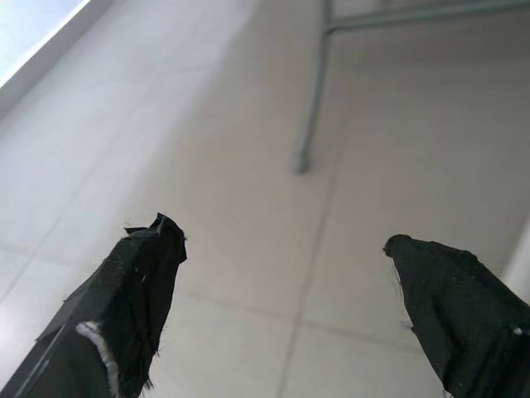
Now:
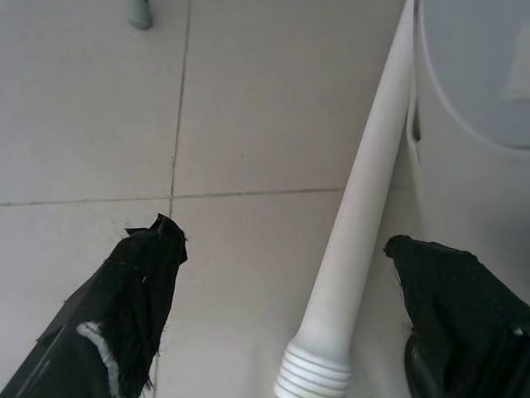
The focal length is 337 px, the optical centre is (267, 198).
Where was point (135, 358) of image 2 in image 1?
on the gripper
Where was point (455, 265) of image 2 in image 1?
on the gripper
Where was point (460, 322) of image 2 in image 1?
on the gripper
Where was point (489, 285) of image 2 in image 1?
on the gripper
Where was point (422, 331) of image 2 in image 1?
on the gripper
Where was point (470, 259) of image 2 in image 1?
on the gripper
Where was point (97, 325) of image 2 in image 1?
on the gripper
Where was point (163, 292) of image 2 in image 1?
on the gripper
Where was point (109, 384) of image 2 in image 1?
on the gripper
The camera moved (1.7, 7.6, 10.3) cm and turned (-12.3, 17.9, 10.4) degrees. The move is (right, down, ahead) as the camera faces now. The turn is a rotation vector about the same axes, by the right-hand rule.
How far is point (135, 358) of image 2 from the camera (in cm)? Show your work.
Same point in image 1: it moves with the camera, so can't triangulate
Estimated depth ~ 6.8 cm
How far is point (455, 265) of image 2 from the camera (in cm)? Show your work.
Same point in image 1: it moves with the camera, so can't triangulate
Estimated depth ~ 7.2 cm
